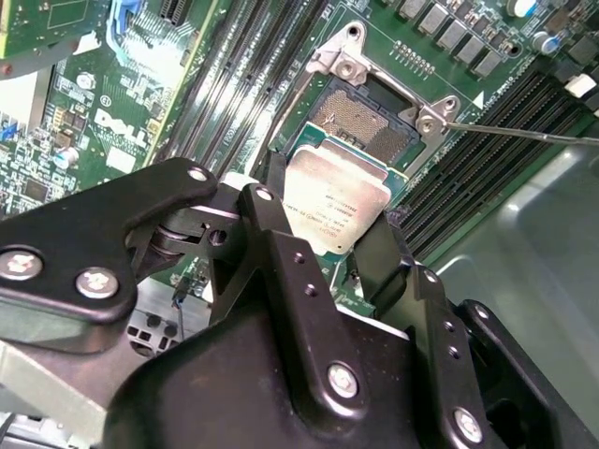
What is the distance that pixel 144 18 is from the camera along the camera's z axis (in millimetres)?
155

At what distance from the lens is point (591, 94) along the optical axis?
14.9cm

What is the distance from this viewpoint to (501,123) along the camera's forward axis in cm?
17.5

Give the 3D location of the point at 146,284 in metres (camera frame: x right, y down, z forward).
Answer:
(-0.110, 0.045, 0.268)

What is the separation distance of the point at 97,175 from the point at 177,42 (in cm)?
8.7

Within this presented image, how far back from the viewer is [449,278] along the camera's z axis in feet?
0.704

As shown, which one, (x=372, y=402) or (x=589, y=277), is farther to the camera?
(x=589, y=277)

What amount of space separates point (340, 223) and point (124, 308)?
10.3 cm

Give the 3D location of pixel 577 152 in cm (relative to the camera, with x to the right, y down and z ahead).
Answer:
(13.8, -3.4, 18.1)

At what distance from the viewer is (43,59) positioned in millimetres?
125

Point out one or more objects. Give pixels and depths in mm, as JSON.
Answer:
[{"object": "board", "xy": [57, 112], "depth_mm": 179}, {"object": "cpu", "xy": [342, 188], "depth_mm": 142}]

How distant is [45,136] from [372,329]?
7.54 inches

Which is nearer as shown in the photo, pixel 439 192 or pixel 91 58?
pixel 91 58

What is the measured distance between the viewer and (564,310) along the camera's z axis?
0.151 meters

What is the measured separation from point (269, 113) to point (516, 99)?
11.3 centimetres

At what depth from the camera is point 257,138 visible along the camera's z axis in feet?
0.601

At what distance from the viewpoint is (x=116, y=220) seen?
0.244 feet
